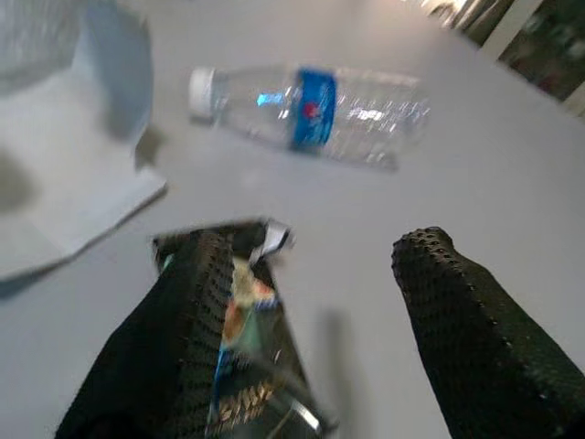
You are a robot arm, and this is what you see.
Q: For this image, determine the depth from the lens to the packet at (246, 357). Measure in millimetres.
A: 146
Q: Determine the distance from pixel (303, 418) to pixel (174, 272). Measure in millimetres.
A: 92
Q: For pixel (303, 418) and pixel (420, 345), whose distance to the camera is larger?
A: pixel (303, 418)
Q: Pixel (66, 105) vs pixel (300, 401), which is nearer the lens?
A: pixel (300, 401)
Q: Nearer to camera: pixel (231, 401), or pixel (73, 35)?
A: pixel (231, 401)
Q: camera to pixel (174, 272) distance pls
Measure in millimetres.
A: 79
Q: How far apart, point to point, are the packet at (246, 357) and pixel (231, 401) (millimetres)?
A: 18
